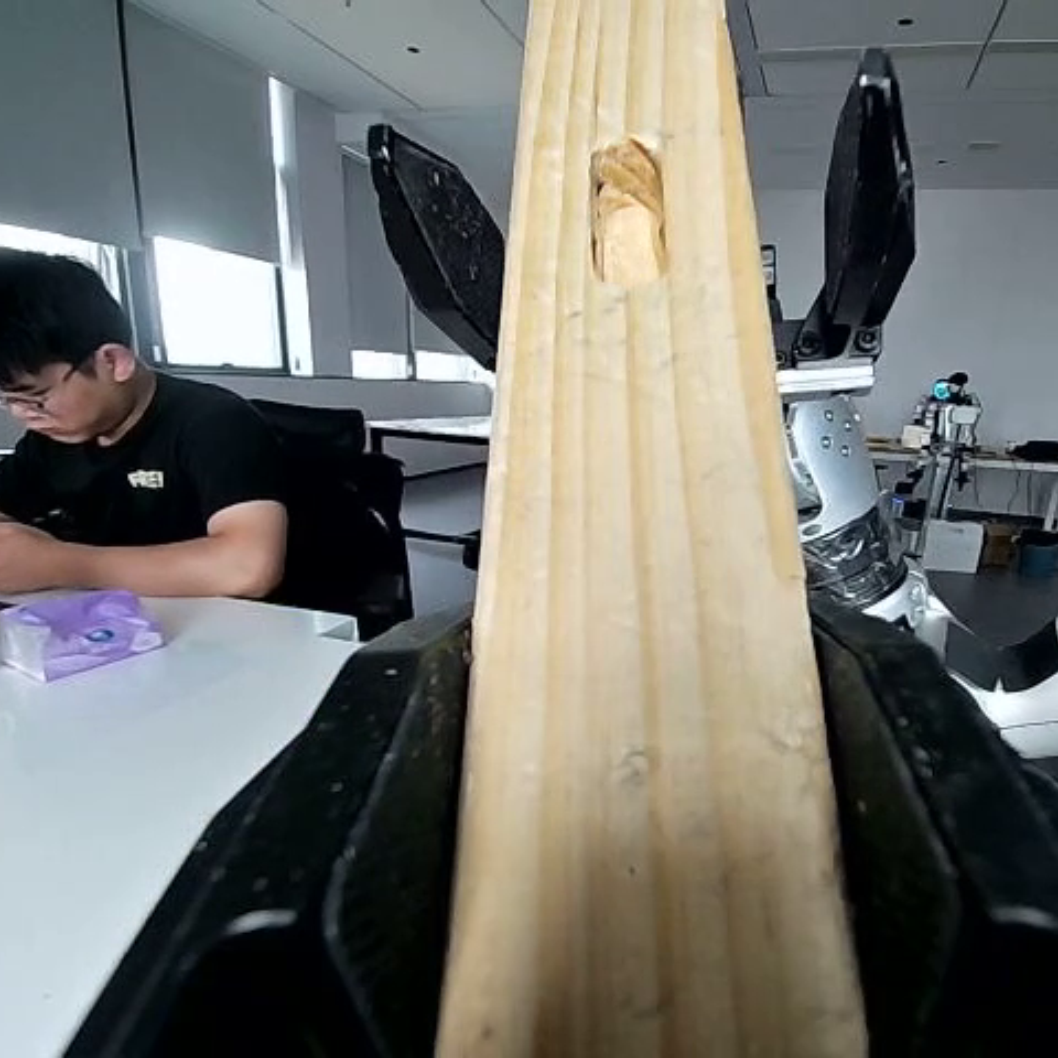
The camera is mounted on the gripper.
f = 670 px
- depth of the purple box at x=78, y=635
Options: 71.3 cm | 32.5 cm | 156.5 cm | 343.6 cm
- 71.3 cm
- Determine the physical width of the purple box at x=78, y=635.
Options: 14.6 cm | 25.0 cm | 8.6 cm
- 8.6 cm
